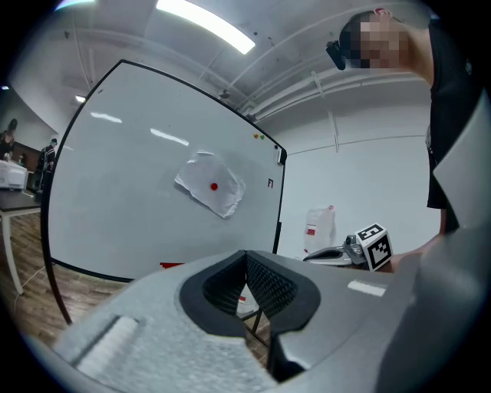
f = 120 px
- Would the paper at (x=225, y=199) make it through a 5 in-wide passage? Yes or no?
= No
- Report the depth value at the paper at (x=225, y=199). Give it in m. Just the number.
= 0.533
